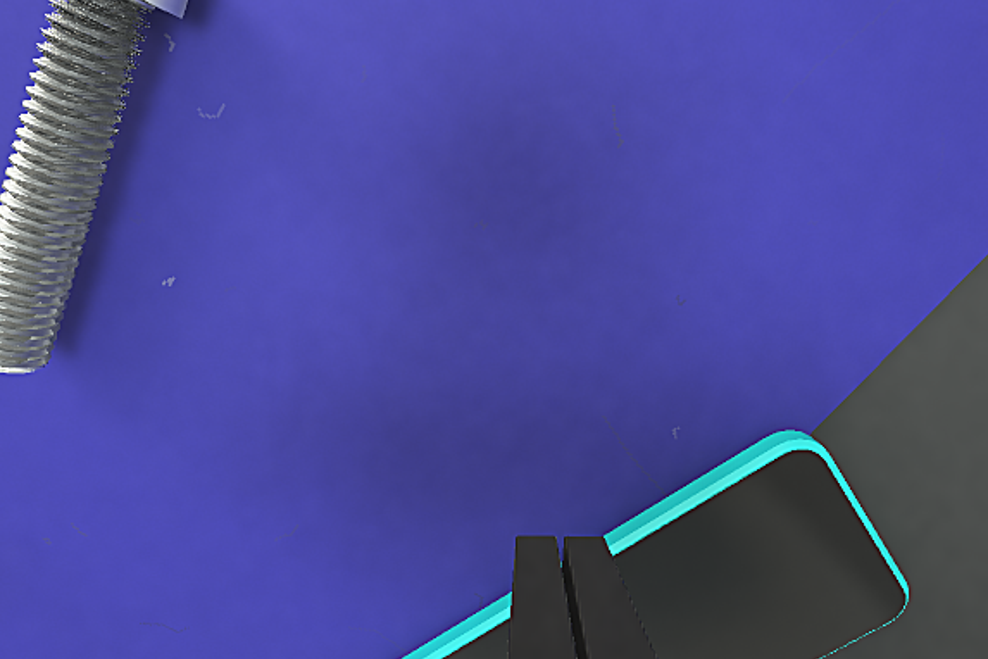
With respect to the gripper tips, the lateral displacement of the phone is 51 mm to the right.
I need to move sideways to line up with the bolt, and the move is 90 mm to the left.
The remaining forward travel before the fingers are even with the bolt is 53 mm.
